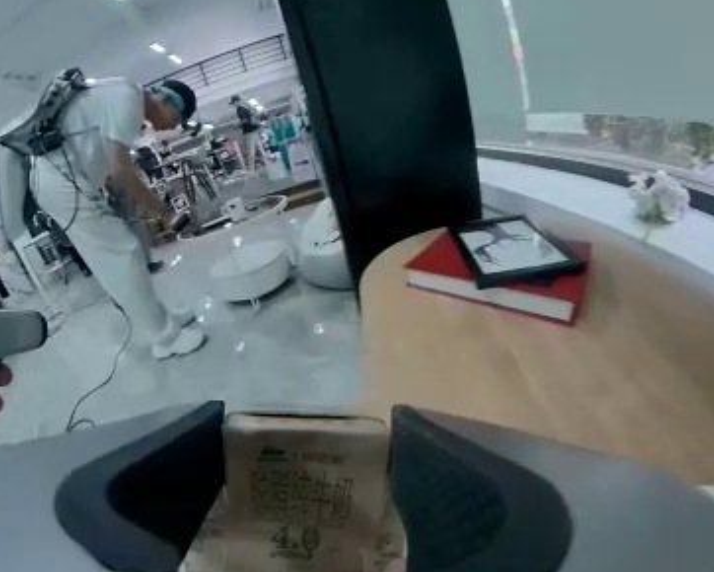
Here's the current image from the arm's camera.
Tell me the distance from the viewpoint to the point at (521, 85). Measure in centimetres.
Approximately 93.2 centimetres.
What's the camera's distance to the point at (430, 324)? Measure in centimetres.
Approximately 39.6 centimetres.
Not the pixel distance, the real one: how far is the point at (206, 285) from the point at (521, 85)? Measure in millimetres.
Approximately 2013 millimetres.
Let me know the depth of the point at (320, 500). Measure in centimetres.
Approximately 8.5 centimetres.
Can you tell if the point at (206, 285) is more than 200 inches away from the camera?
No.
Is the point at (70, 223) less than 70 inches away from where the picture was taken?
Yes.
